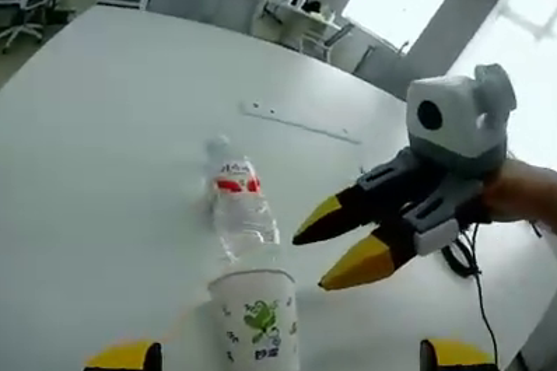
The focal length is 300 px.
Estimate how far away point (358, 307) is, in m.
0.326
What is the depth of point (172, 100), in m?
0.431
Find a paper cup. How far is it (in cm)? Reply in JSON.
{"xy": [252, 301], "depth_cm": 20.5}
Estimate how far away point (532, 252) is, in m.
0.925
